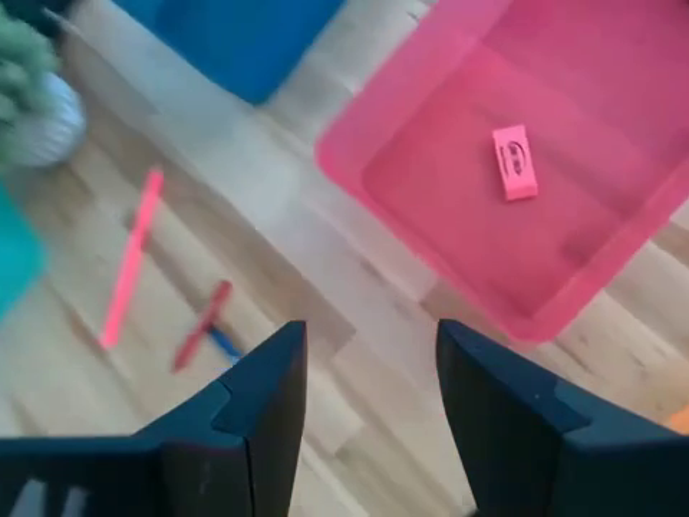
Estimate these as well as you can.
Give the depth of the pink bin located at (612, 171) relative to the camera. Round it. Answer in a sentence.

The range from the camera to the pink bin located at (612, 171) is 32 cm.

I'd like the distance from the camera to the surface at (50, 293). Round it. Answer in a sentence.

The surface at (50, 293) sits 43 cm from the camera.

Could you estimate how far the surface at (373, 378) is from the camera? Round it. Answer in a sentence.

The distance from the camera to the surface at (373, 378) comes out to 34 cm.

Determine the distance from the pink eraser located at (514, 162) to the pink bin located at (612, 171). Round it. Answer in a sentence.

Taking depth into account, the pink eraser located at (514, 162) and the pink bin located at (612, 171) are 6 cm apart.

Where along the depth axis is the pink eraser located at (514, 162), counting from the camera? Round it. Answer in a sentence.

The pink eraser located at (514, 162) has a depth from the camera of 33 cm.

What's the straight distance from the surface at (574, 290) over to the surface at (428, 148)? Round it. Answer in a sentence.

The actual distance between the surface at (574, 290) and the surface at (428, 148) is close to 14 cm.

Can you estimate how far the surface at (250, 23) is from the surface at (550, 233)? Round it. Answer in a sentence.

The straight-line distance between the surface at (550, 233) and the surface at (250, 23) is 31 cm.

